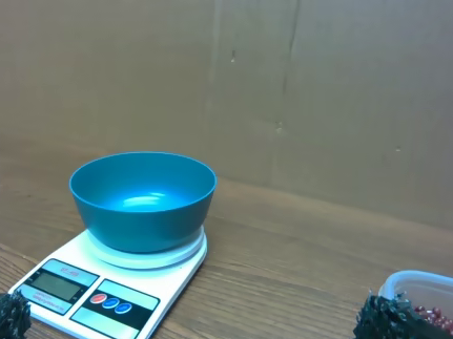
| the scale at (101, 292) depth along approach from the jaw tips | 19.1 cm |
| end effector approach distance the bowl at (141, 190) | 35.4 cm |
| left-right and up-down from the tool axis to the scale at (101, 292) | 9.5 cm left, 16.3 cm down |
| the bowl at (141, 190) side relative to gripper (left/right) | left |
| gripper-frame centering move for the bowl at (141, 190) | 7.8 cm left, 12.8 cm down |
